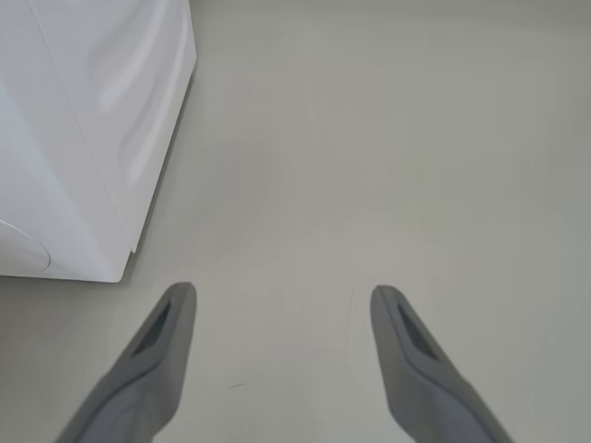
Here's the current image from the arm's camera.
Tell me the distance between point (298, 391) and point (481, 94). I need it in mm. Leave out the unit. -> 508
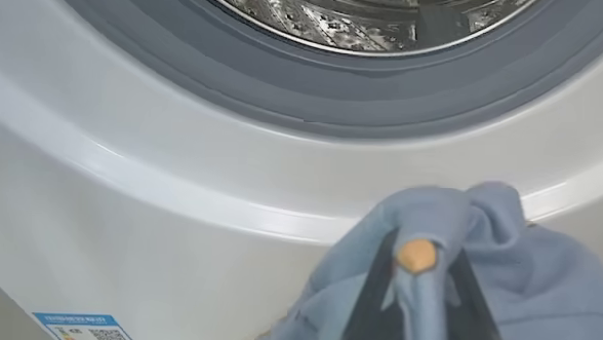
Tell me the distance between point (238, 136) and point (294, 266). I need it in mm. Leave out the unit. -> 107
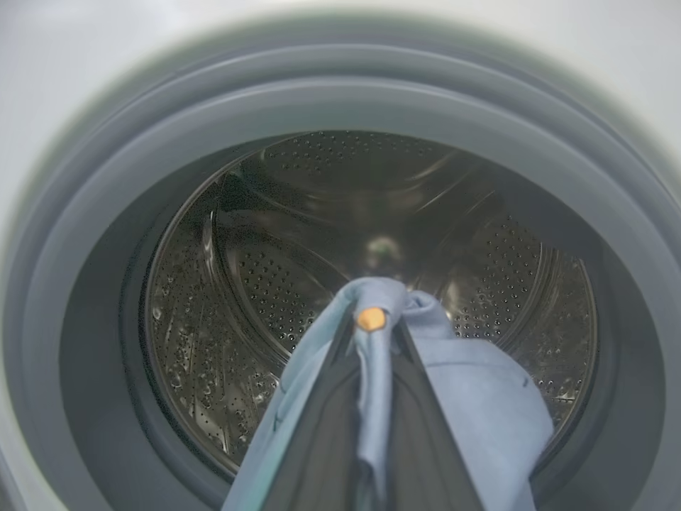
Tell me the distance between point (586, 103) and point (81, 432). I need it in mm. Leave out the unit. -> 245
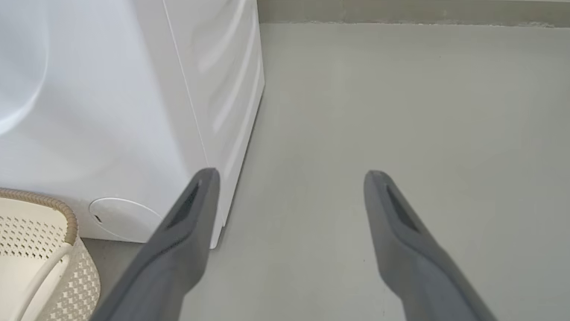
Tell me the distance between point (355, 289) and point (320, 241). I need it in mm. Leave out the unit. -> 79
